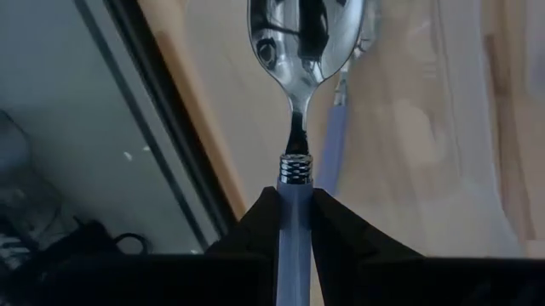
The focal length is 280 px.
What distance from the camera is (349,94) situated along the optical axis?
20.3cm

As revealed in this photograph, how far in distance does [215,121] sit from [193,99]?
0.028m

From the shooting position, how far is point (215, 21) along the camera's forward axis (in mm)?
221

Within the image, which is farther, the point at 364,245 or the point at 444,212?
the point at 444,212

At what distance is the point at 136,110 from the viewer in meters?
0.279

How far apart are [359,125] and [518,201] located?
12.0 centimetres

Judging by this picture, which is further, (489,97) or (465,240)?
(465,240)

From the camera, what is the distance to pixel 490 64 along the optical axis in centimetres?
16.6

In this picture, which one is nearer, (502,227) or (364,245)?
(364,245)

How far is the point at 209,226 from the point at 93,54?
21.3 centimetres

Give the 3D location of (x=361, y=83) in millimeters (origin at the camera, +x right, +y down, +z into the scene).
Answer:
(62, -52, 197)

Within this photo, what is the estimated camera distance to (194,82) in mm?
250

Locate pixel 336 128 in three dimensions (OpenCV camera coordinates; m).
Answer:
(0.049, -0.021, 0.216)

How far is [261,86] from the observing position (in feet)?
0.743

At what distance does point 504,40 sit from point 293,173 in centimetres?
16.4

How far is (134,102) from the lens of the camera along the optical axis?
0.901 ft

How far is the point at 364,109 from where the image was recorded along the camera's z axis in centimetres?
20.3

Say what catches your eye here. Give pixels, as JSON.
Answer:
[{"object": "silver-headed spoon", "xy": [300, 101]}]
